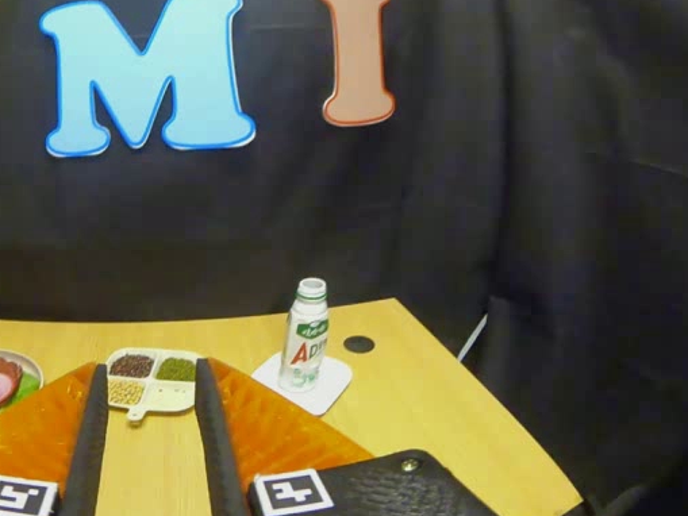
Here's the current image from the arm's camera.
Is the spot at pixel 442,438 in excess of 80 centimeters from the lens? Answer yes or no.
no
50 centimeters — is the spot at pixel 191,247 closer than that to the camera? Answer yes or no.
no
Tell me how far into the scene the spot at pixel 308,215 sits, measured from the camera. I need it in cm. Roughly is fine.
I'd estimate 78 centimeters.
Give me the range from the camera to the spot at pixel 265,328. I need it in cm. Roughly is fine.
Roughly 79 centimeters.
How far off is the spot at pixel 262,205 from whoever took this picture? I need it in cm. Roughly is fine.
It's roughly 73 centimeters from the lens.
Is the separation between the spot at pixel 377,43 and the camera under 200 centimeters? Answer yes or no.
yes
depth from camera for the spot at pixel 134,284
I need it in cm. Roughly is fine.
About 70 centimeters.
